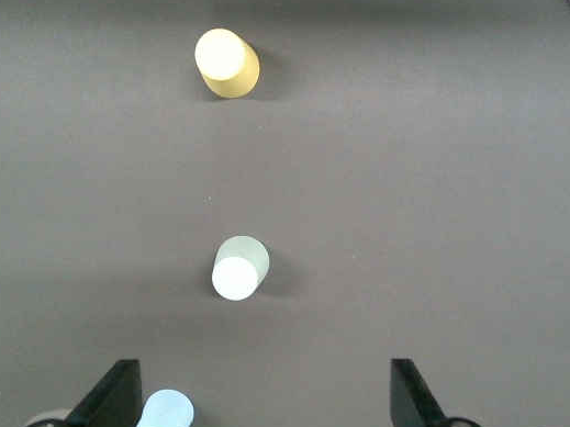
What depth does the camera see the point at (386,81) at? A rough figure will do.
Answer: 22 inches
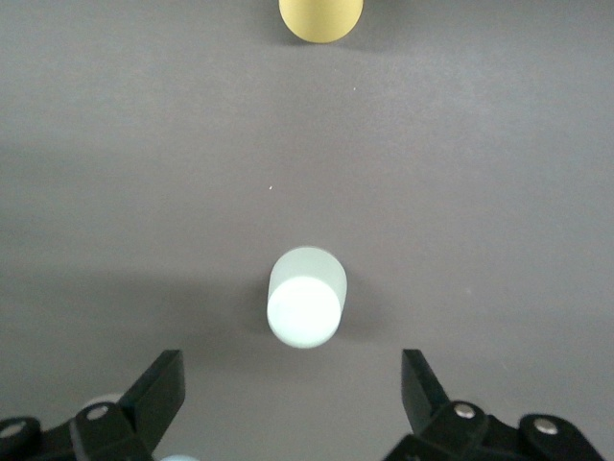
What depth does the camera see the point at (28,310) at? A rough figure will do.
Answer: 15 inches
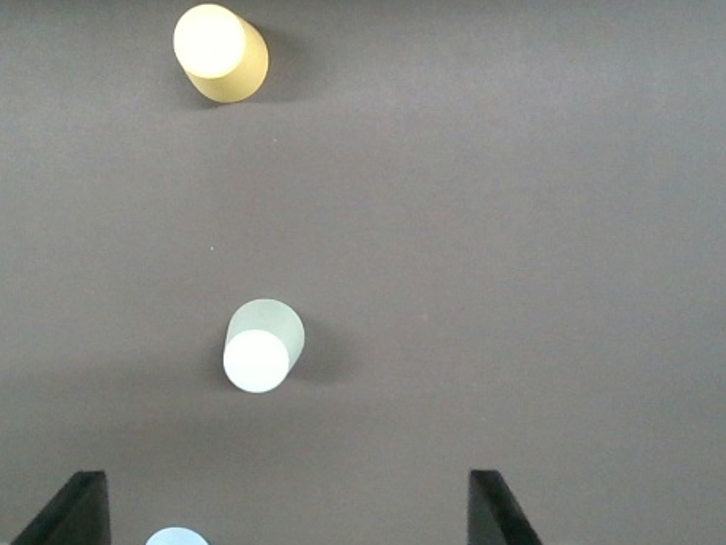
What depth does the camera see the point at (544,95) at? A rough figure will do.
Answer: 23 inches
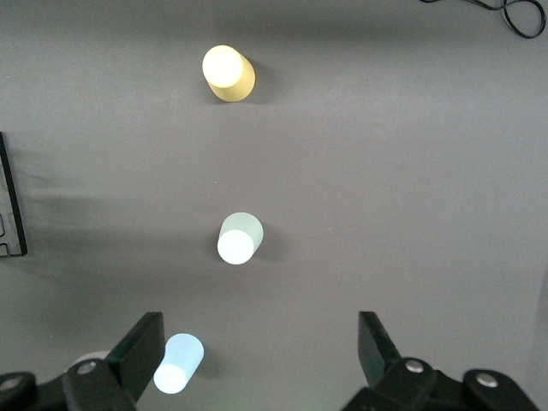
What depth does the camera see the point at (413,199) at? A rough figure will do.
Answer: 23 inches
